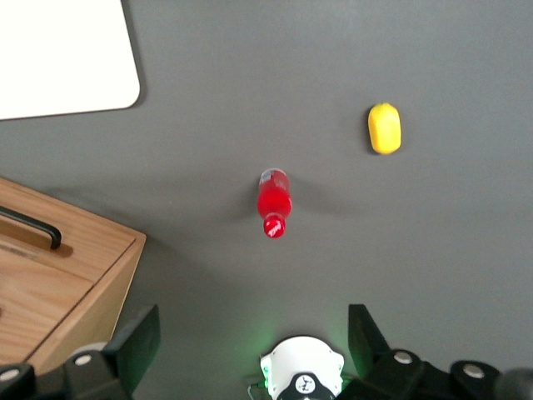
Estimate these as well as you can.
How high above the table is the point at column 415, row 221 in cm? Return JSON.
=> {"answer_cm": 0.0}
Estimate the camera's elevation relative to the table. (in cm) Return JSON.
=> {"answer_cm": 55.3}
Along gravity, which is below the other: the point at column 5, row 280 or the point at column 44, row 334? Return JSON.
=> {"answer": "point at column 5, row 280"}
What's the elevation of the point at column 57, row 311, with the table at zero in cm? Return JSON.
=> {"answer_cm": 23.6}
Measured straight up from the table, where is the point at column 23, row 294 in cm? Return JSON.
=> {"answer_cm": 22.6}
